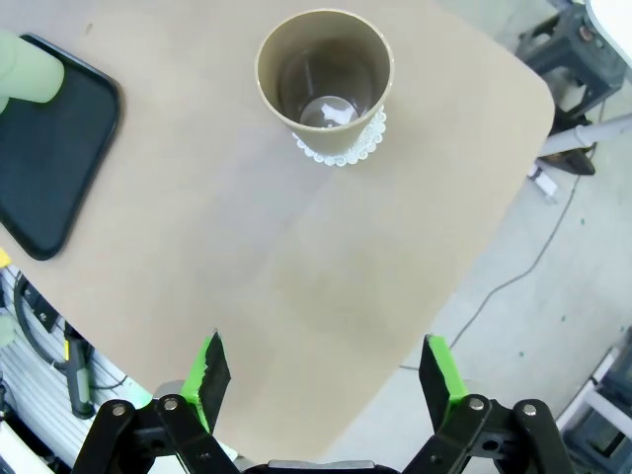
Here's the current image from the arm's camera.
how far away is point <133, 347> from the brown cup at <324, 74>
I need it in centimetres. 38.1 cm
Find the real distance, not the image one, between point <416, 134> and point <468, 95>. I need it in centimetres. 7.8 cm
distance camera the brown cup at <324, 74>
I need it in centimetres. 29.6 cm
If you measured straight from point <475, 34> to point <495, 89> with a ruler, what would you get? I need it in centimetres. 7.1 cm
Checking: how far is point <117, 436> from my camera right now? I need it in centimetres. 7.2 cm
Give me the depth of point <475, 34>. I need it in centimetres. 33.4 cm
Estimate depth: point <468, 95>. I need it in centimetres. 34.3 cm
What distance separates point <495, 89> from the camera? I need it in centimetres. 33.9 cm
